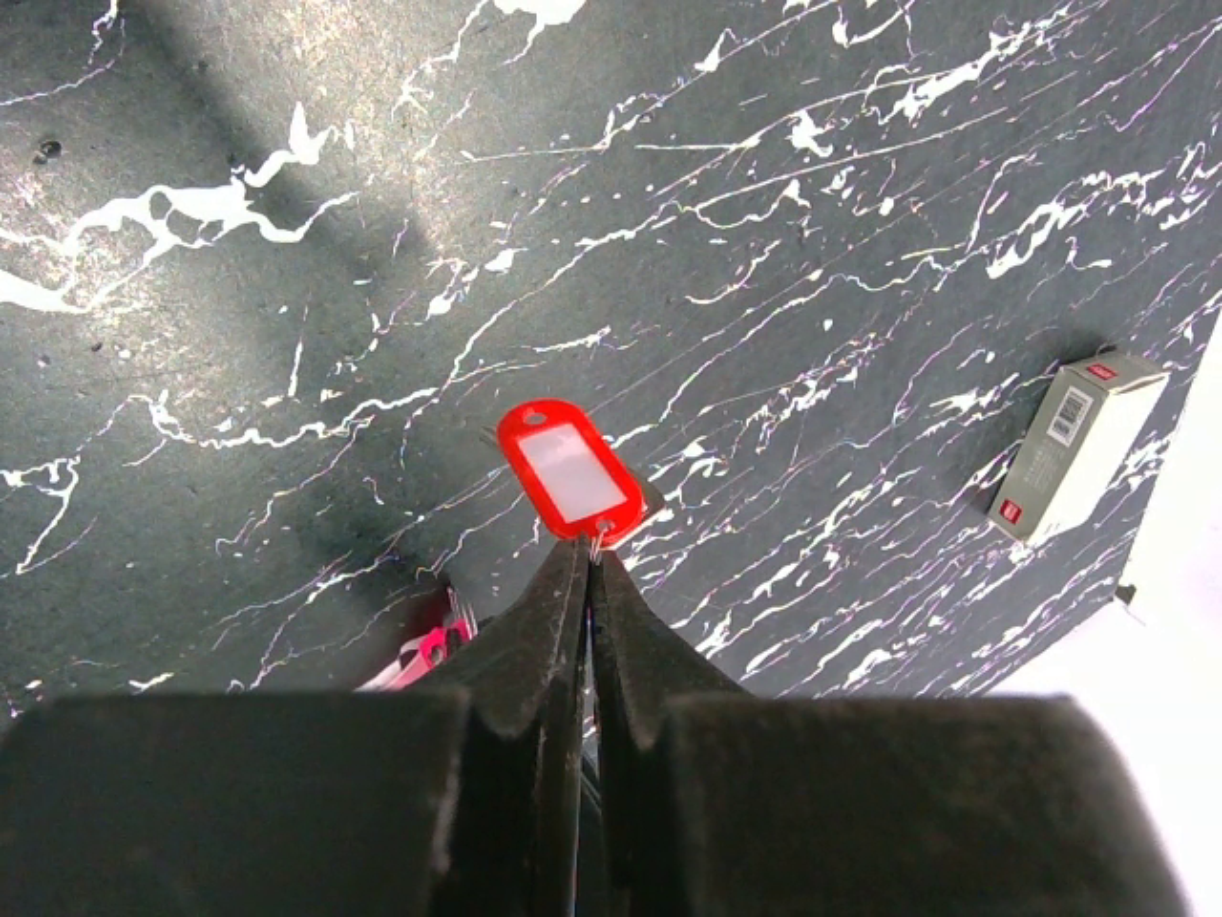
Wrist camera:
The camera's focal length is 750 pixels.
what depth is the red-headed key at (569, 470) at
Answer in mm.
163
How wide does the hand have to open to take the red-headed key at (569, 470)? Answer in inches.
0.9
